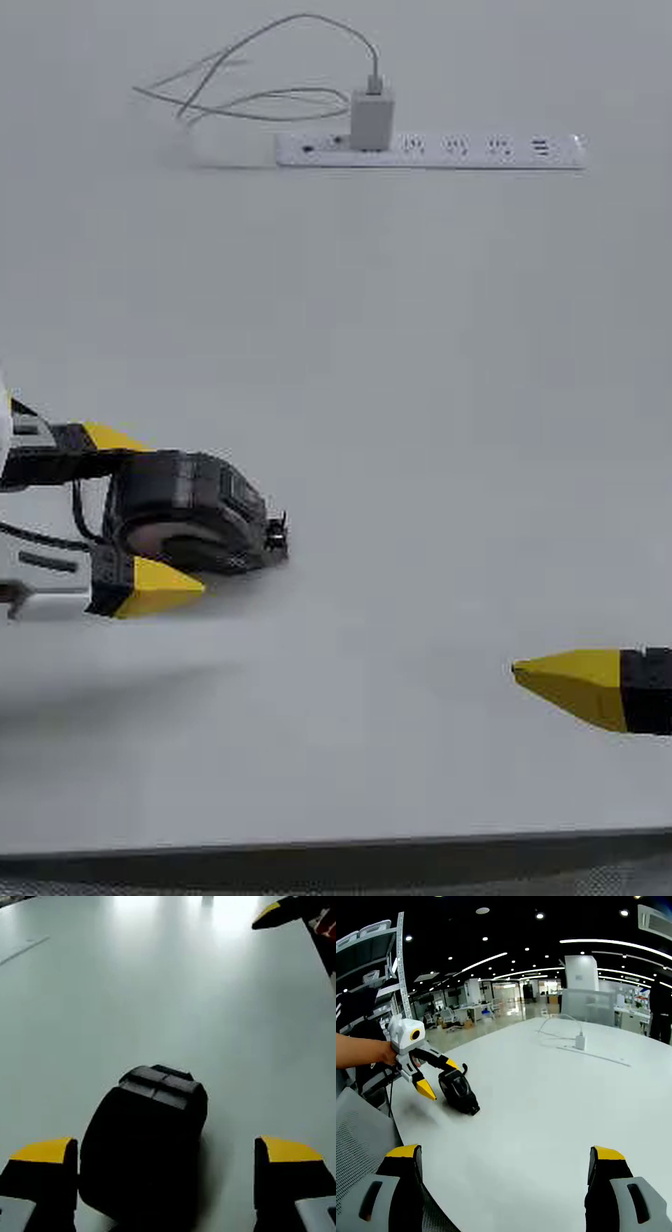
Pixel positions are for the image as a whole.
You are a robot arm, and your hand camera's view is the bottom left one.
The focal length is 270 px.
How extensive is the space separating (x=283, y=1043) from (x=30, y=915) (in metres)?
0.876

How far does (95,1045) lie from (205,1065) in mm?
113

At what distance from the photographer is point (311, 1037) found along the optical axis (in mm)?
282

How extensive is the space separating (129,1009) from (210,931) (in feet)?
1.209

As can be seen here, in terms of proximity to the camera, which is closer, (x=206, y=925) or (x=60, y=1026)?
(x=60, y=1026)

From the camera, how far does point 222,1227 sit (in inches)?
5.79

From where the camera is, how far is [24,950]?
0.458 metres

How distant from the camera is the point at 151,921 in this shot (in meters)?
0.599

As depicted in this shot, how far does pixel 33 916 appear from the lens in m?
0.686

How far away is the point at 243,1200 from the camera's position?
0.161 m

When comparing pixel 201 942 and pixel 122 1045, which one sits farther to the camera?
pixel 201 942

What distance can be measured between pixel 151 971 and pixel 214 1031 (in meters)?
0.164

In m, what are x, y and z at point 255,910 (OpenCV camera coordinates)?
(0.312, -0.531, 0.776)

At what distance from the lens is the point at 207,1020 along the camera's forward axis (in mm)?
301

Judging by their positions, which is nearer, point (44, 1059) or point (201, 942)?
point (44, 1059)

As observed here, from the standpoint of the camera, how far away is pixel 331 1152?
0.180 m

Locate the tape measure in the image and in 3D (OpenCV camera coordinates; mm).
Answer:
[145, 1133], at (-9, 29, 105)

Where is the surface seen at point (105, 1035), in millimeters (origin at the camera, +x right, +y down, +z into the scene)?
(-68, -30, 278)
